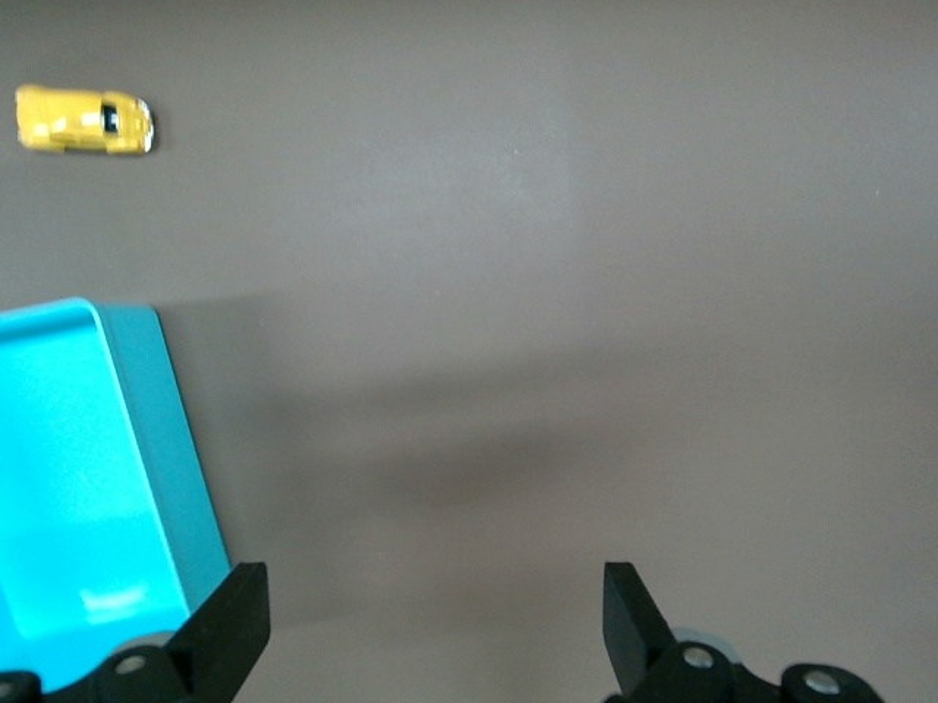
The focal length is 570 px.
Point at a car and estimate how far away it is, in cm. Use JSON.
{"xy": [56, 120], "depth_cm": 47.4}
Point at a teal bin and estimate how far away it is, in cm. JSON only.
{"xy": [112, 548], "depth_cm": 56.7}
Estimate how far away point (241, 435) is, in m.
0.55
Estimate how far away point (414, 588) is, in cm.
58.3
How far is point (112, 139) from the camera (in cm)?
48.3
